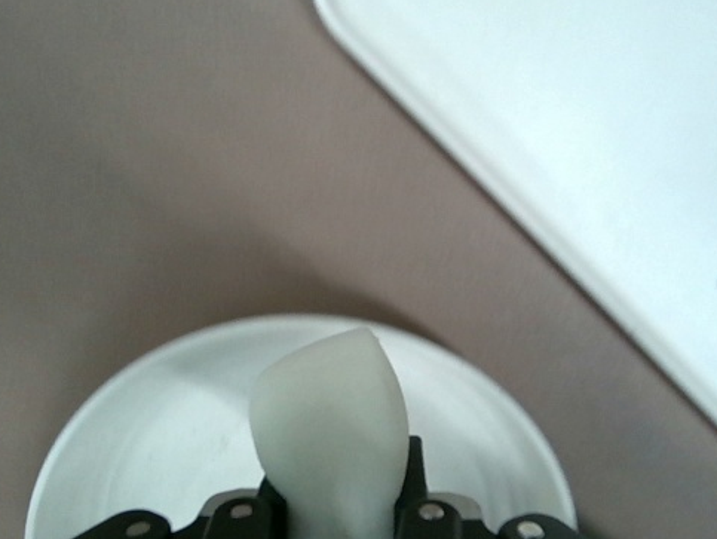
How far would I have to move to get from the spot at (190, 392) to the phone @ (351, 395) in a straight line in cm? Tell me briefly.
This photo doesn't show any phone.
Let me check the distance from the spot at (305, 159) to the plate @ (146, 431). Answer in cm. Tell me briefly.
Estimated: 11 centimetres.
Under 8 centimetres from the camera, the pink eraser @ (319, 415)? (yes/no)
I don't see a pink eraser.
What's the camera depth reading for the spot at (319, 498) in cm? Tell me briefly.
The depth is 12 centimetres.
